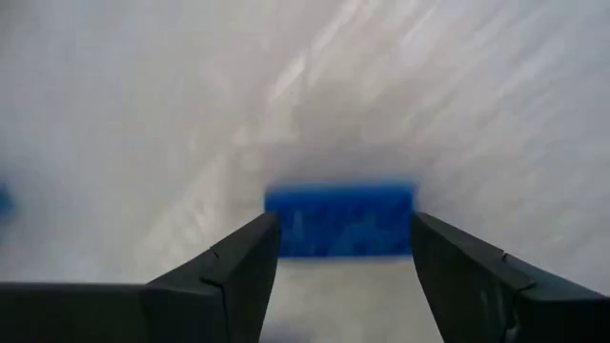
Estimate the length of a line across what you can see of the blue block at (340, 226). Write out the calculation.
Actual size ≈ 3.2 cm
Edge pixels: (340, 186), (341, 256)
Size in the image = √((341 − 340)² + (256 − 186)²) = 70 px
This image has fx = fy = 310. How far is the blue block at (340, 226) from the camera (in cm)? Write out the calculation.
Distance = focal length × actual size ÷ size in the image = 310 × 3.2 ÷ 70 = 14.2 cm
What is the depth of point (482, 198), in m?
0.145
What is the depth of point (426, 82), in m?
0.136
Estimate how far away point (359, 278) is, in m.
0.155
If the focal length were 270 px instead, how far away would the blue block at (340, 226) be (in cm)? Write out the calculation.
Distance = focal length × actual size ÷ size in the image = 270 × 3.2 ÷ 70 = 12.3 cm
